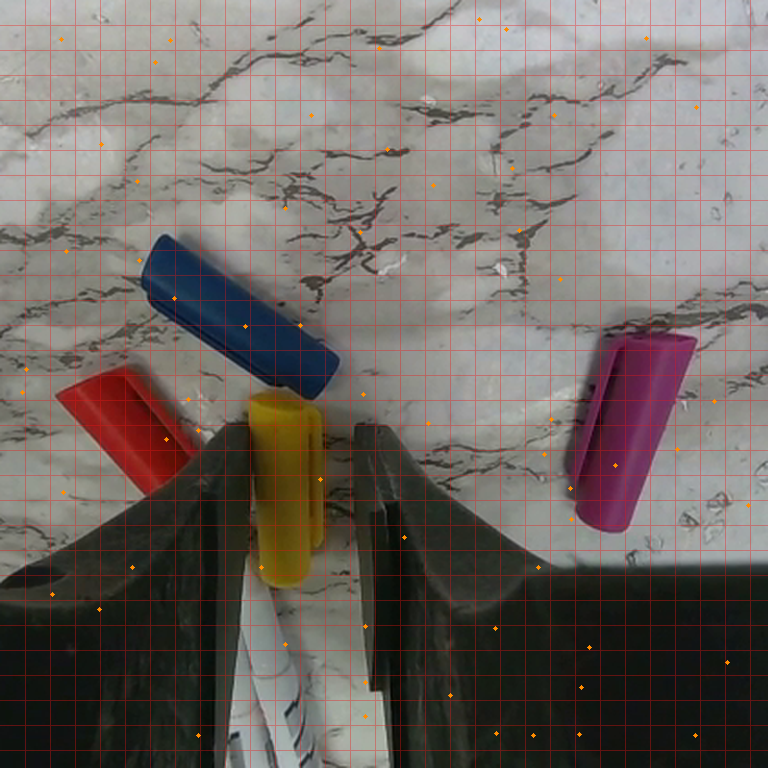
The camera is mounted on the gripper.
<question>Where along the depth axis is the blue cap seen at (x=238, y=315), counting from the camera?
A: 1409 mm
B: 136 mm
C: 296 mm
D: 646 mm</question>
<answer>B: 136 mm</answer>
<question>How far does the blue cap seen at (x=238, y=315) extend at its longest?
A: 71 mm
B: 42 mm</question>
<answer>B: 42 mm</answer>
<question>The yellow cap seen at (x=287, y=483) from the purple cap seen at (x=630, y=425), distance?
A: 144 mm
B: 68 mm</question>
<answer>B: 68 mm</answer>
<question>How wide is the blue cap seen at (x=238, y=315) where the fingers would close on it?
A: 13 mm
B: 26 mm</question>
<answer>A: 13 mm</answer>
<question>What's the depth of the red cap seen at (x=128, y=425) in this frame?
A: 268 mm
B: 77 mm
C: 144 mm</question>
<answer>C: 144 mm</answer>
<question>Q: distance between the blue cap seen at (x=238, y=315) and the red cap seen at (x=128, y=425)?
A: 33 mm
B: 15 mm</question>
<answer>A: 33 mm</answer>
